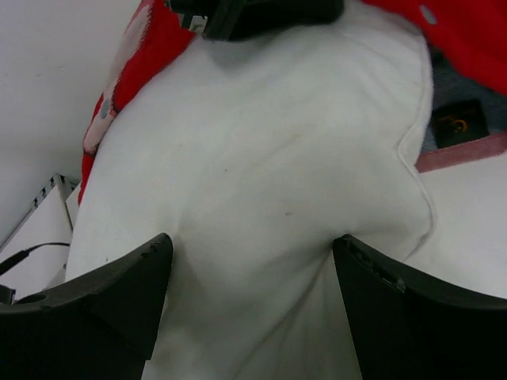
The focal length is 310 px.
(1) Does the TCP fall short of the pillow seen at (272, 146) after 20 mm along its heading?
Solution: yes
(2) How far do I need to slide sideways to line up with the pillow seen at (272, 146)?
Solution: right: 8 mm
(3) The small black label seen at (458, 123) — left of the gripper or not?
Solution: no
(4) From the camera, how far is the small black label seen at (458, 123)?
Solution: 256 mm
